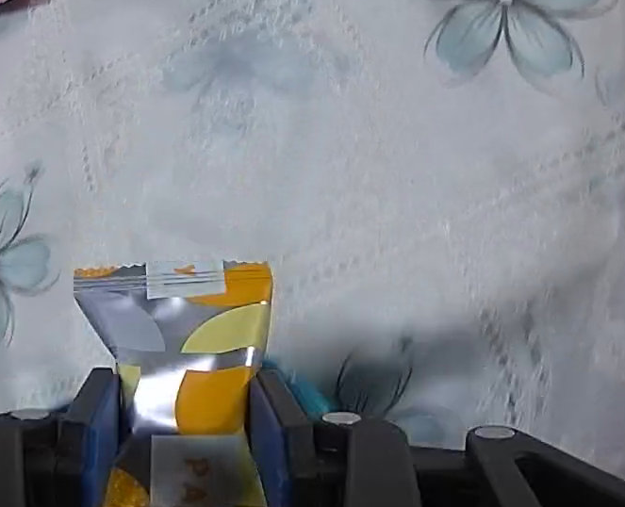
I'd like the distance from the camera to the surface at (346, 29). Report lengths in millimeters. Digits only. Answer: 270
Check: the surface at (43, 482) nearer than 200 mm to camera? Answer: yes
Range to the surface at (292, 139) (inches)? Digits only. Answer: 10.4
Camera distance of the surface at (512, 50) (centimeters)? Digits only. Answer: 24.4
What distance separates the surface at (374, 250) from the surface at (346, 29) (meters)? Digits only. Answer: 0.091
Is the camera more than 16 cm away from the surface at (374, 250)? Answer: yes
